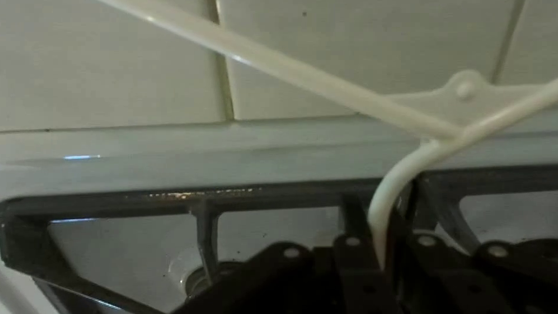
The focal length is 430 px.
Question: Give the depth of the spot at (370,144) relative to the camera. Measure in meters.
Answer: around 0.207 m

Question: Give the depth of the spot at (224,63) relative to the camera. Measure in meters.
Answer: around 0.174 m

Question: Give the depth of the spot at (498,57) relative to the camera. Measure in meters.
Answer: around 0.174 m

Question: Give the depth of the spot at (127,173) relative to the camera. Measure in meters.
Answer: around 0.218 m

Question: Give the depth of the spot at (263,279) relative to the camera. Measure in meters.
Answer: around 0.107 m

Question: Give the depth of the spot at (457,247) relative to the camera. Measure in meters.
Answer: around 0.245 m

